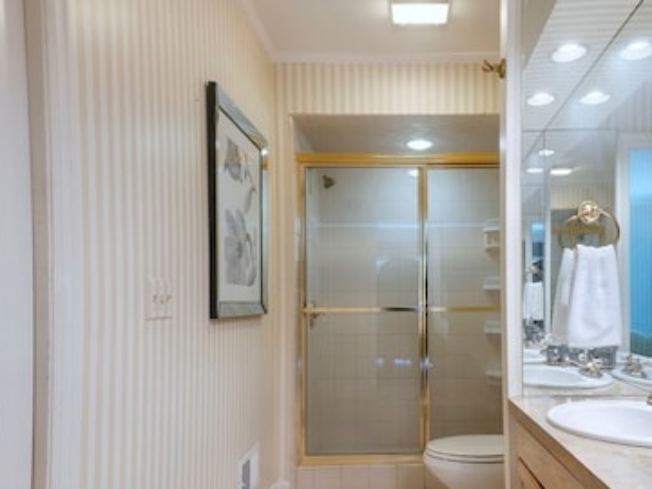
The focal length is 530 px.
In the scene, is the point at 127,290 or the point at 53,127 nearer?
the point at 53,127

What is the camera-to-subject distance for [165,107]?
1736 millimetres

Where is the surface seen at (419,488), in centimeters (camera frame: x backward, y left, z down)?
(-302, -56, 145)

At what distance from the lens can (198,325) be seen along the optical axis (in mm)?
1921

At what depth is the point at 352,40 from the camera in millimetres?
2900

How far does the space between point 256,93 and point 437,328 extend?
69.8 inches

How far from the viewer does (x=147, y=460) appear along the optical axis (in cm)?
156

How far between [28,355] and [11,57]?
2.00ft

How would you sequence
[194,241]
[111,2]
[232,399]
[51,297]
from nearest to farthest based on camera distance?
[51,297], [111,2], [194,241], [232,399]

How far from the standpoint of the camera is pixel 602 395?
5.51ft

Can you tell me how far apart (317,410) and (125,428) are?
1.98m

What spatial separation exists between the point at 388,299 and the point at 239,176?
1.46 meters

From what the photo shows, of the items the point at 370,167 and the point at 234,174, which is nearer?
the point at 234,174

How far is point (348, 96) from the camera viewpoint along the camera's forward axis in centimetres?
307

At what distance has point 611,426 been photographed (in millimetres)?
1380

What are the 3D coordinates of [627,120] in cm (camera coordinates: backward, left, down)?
(-177, -107, -44)

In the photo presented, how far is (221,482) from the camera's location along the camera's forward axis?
2123 millimetres

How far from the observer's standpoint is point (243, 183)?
239cm

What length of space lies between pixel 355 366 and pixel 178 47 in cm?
218

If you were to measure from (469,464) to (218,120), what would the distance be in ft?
5.99

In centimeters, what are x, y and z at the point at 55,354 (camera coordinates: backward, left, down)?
(-119, 56, 24)

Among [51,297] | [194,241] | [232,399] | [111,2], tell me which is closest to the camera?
[51,297]
